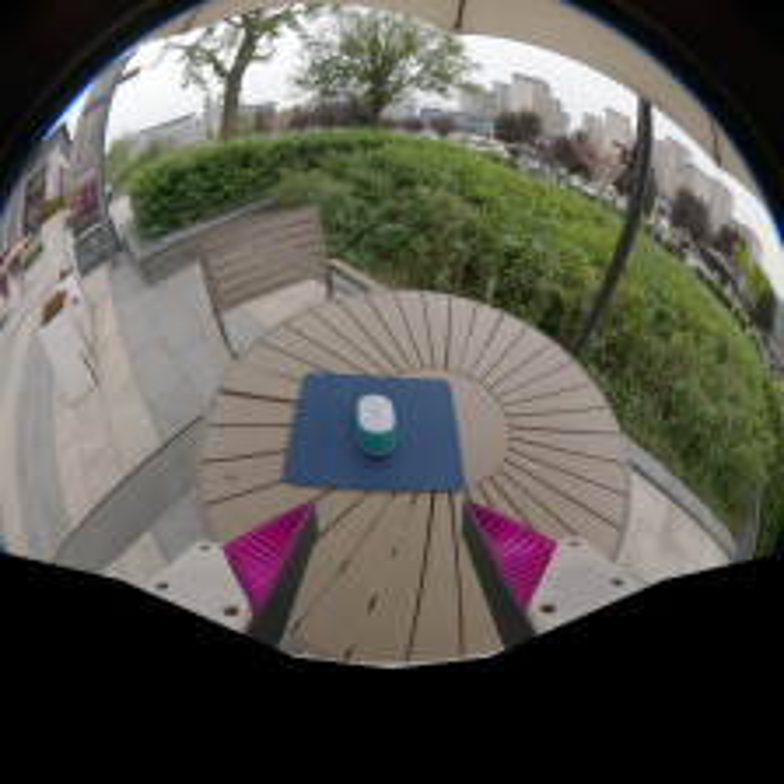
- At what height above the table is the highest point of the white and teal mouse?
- roughly 4.7 cm
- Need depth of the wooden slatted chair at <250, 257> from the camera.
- roughly 87.9 cm
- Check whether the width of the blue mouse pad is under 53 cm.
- yes
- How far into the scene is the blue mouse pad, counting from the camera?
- roughly 42.7 cm
